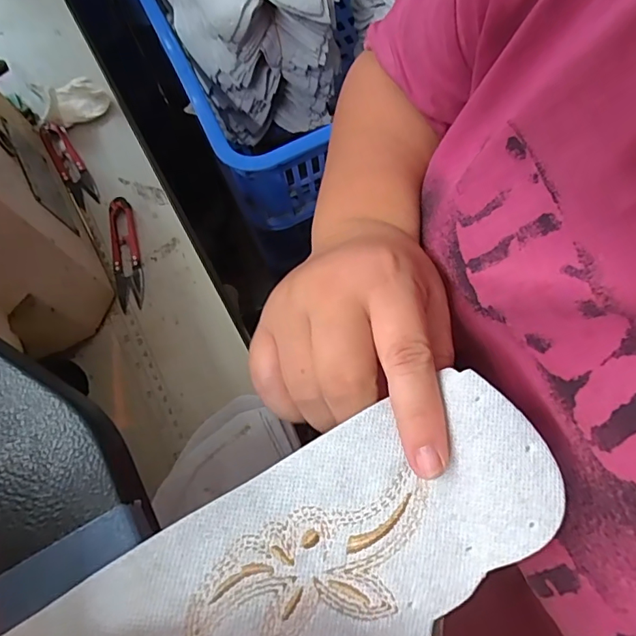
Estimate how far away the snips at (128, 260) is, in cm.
42.3
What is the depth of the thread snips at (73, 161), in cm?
46.3
